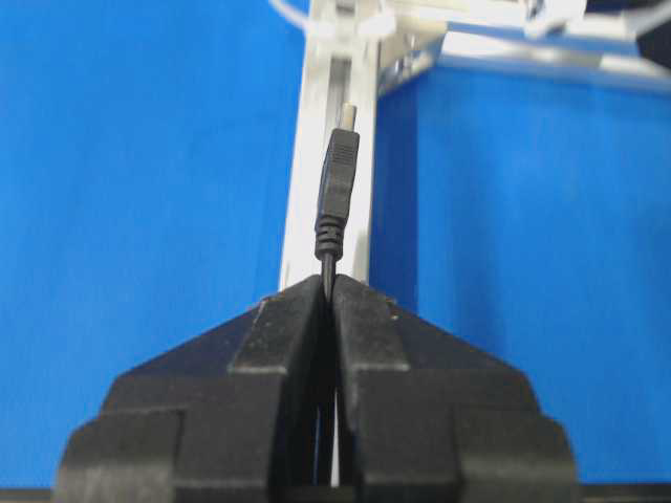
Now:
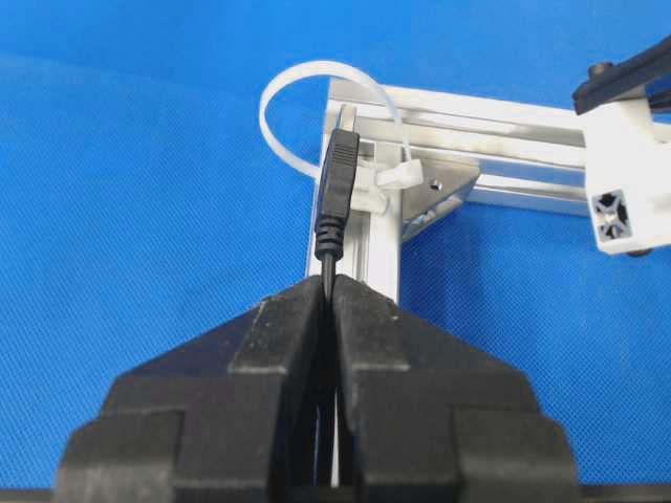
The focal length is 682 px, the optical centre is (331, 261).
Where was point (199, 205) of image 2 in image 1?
[204, 67]
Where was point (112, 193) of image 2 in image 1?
[128, 56]
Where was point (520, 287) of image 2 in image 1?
[483, 135]
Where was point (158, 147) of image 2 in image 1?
[166, 19]
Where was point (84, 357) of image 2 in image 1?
[110, 184]
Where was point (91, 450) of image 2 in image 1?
on the gripper
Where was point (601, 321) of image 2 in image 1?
[552, 162]
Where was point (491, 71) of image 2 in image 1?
out of view
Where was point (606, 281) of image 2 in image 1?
[558, 131]
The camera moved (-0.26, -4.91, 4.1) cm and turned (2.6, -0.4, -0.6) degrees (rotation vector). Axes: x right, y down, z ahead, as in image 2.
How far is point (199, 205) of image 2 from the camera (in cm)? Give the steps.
In image 1: (204, 67)
Lens distortion: small
Corrected for the turn = (204, 67) rotated by (-2.6, 0.4, 0.6) degrees = (212, 99)
Disparity in y = 99 - 205 = -106 px
Pixels from centre = 99 - 261 = -162 px
Depth = (focal length * move down - pixels from centre * move ahead) / disparity = (682 * (-4.91) - (-162) * 4.1) / (-106) = (-3348.62 - (-664.2)) / (-106) = -2684.42 / (-106) = 25.3 cm
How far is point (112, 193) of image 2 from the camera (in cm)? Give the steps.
In image 1: (128, 56)
Lens distortion: small
Corrected for the turn = (128, 56) rotated by (-2.6, 0.4, 0.6) degrees = (138, 88)
Disparity in y = 88 - 193 = -105 px
Pixels from centre = 88 - 261 = -173 px
Depth = (focal length * move down - pixels from centre * move ahead) / disparity = (682 * (-4.91) - (-173) * 4.1) / (-105) = (-3348.62 - (-709.3)) / (-105) = -2639.32 / (-105) = 25.1 cm
